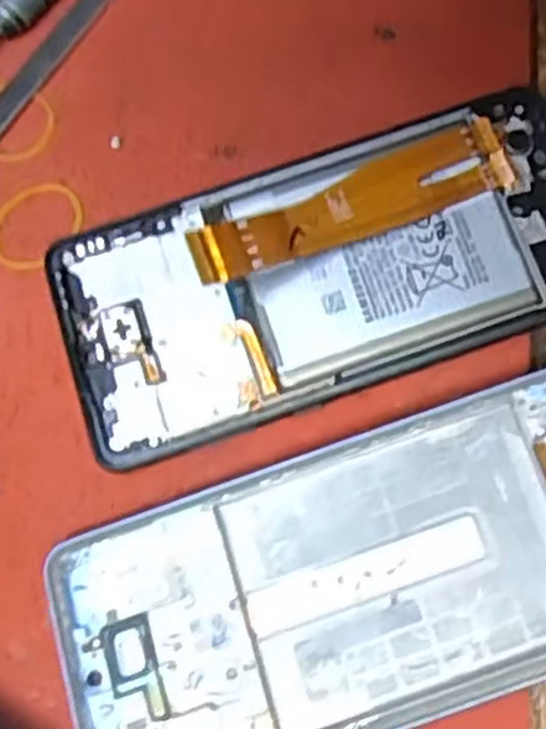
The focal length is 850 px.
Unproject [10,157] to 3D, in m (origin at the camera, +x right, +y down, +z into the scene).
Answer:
(-0.082, -0.066, 0.276)

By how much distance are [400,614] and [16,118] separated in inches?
7.54

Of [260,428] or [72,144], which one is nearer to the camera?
[260,428]

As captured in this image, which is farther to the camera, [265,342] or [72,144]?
[72,144]

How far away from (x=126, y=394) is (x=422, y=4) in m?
0.158

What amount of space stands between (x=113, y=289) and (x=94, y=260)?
11 millimetres

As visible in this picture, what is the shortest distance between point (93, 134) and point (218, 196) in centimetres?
4.9

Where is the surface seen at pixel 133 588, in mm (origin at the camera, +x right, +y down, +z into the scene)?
(-37, 60, 239)

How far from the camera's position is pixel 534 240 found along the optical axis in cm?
24.5

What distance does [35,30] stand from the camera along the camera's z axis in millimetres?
283

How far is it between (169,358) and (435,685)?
4.54 inches

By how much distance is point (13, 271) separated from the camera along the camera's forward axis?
0.268 meters

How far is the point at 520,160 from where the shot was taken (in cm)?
24.9

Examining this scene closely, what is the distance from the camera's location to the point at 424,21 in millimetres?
271

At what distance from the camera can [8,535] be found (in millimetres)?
252

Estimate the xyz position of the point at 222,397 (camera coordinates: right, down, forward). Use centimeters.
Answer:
(-1.4, 0.9, 24.8)

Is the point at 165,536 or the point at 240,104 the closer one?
the point at 165,536

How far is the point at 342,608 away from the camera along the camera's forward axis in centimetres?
22.7

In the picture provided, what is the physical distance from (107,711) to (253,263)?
0.407 ft

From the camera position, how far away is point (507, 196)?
0.246 meters

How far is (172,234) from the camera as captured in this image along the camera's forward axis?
0.262 metres
